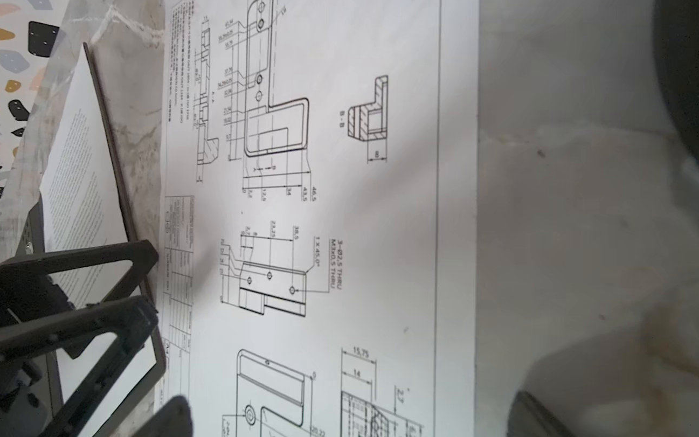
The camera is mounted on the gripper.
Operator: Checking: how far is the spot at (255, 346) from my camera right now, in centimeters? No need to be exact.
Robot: Around 17 centimeters.
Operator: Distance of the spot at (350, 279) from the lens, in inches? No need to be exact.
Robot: Somewhere near 5 inches.
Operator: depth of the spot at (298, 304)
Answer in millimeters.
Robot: That's 151 millimeters.
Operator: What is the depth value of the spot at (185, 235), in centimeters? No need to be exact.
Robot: The spot at (185, 235) sits about 21 centimeters away.
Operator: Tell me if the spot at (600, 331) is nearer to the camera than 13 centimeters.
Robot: Yes
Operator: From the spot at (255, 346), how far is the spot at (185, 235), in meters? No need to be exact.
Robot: approx 0.08 meters
